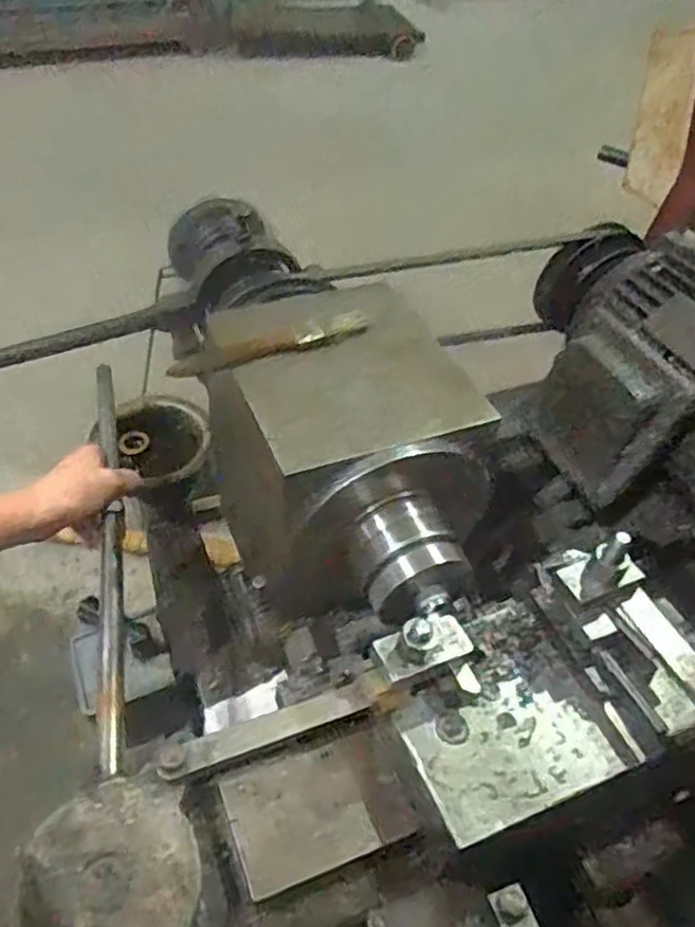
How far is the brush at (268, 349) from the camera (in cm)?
50.6
